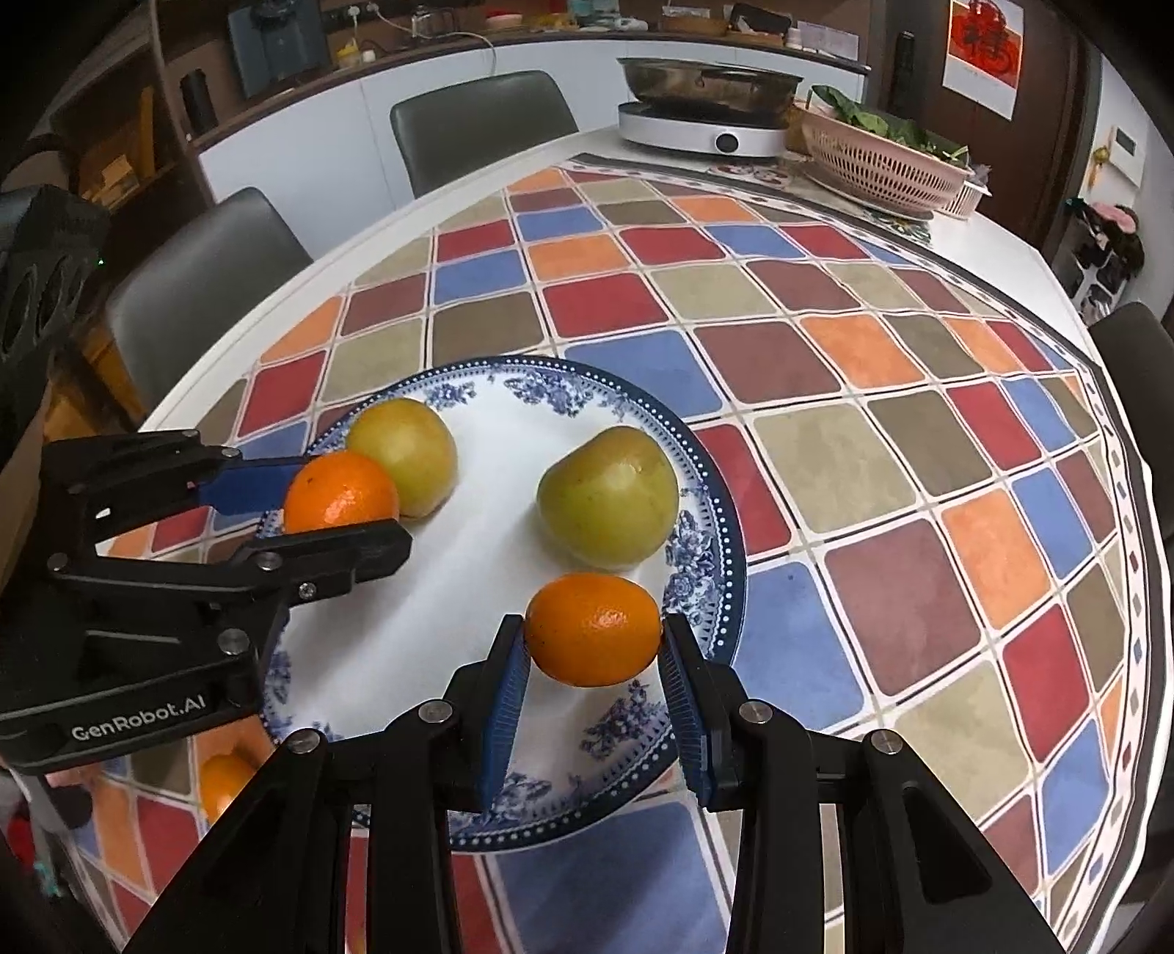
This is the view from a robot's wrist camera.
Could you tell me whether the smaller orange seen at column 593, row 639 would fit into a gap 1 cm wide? Nope
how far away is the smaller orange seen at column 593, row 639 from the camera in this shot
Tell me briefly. Roughly 10.3 cm.
